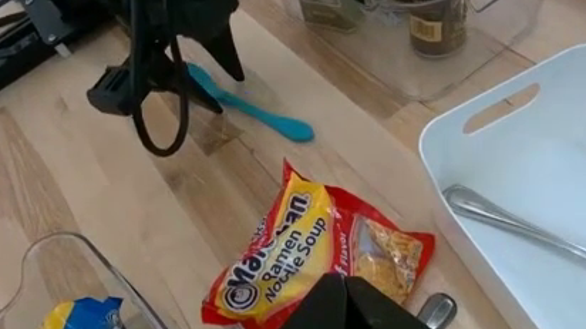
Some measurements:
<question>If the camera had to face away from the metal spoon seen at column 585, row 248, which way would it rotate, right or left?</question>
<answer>left</answer>
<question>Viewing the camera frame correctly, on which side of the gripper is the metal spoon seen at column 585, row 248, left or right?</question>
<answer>right</answer>
